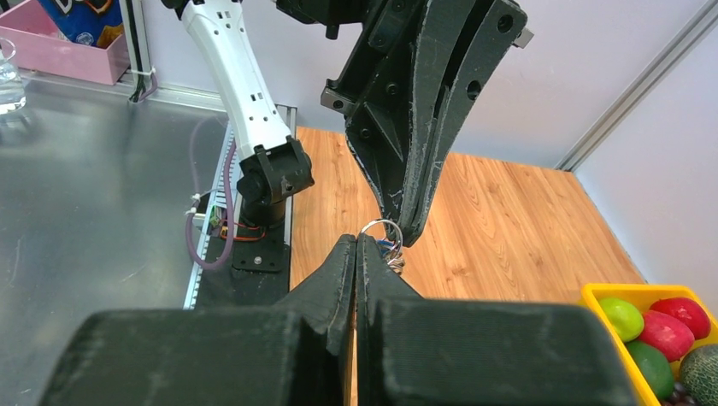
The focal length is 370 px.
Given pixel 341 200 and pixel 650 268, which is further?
pixel 650 268

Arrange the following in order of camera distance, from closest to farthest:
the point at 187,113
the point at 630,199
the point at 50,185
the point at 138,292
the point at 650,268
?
the point at 138,292, the point at 50,185, the point at 187,113, the point at 650,268, the point at 630,199

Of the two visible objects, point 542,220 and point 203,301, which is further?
point 542,220

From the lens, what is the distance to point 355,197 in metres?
0.67

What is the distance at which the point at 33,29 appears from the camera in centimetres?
65.4

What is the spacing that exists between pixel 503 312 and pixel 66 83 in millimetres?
854

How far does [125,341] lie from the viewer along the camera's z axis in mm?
32

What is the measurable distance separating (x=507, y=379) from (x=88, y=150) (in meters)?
0.70

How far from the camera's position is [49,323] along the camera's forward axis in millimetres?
403

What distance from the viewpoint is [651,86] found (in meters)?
0.79

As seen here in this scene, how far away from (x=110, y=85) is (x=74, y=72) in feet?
0.19

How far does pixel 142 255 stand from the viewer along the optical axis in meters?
0.48

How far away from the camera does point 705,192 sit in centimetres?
67.7

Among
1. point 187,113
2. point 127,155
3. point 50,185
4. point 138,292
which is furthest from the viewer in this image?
point 187,113

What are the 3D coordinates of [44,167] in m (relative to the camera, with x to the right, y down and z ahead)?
(-0.463, -0.053, 0.530)

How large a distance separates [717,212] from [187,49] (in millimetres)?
1004

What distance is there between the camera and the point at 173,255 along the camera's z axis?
0.49 metres

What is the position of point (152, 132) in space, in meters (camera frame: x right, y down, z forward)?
(-0.362, -0.125, 0.635)

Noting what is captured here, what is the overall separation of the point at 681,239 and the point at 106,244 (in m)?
0.98

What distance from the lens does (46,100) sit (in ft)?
2.01

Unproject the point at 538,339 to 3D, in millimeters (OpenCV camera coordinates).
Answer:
(16, 12, 32)

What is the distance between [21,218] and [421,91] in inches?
22.24

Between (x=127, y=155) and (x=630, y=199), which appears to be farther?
(x=630, y=199)
